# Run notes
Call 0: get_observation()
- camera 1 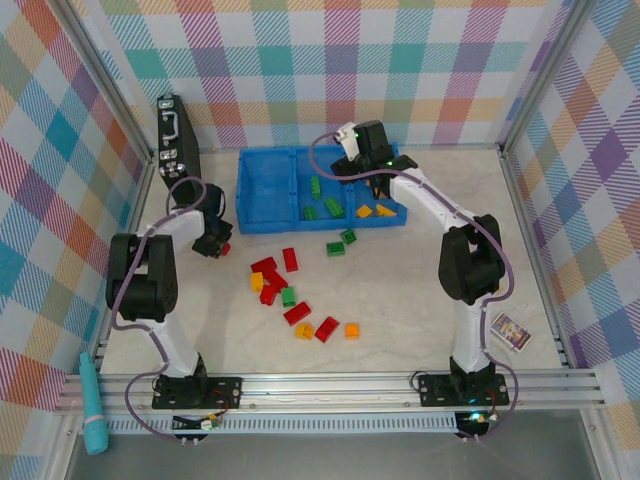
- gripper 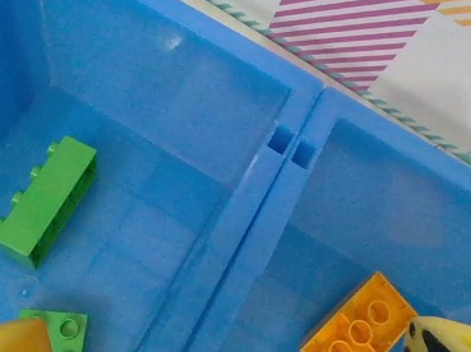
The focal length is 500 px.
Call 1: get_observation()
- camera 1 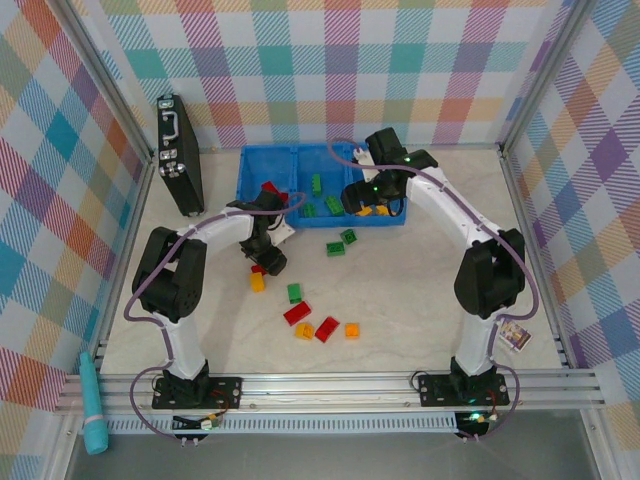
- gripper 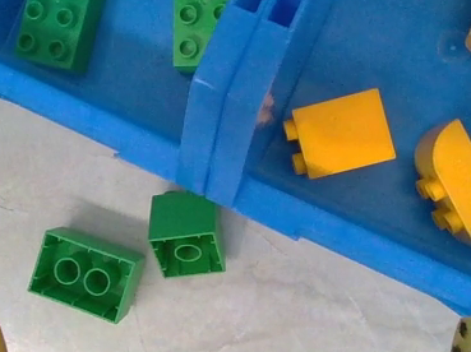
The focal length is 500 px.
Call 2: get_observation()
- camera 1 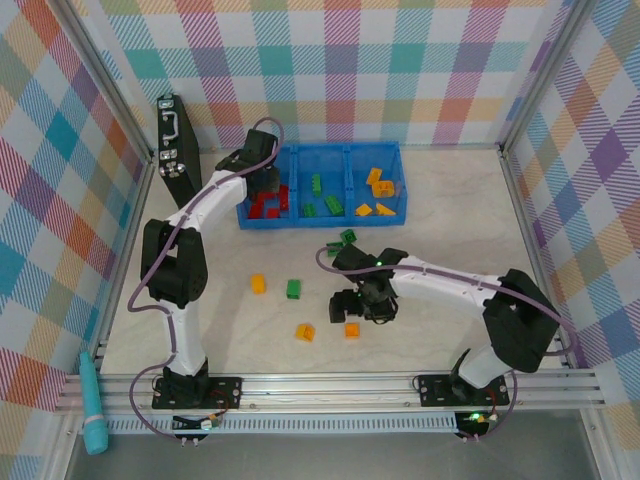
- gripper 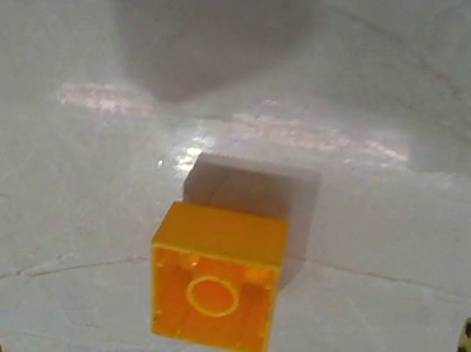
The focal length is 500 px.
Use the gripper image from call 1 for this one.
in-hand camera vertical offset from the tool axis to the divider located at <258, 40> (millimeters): up by 38
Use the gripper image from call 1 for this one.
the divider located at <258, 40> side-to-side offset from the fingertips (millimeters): right by 9
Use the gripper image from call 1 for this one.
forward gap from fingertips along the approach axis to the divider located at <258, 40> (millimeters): 78
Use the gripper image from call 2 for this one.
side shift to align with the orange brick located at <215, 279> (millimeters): left by 3
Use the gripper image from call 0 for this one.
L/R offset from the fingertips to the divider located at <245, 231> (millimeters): right by 7
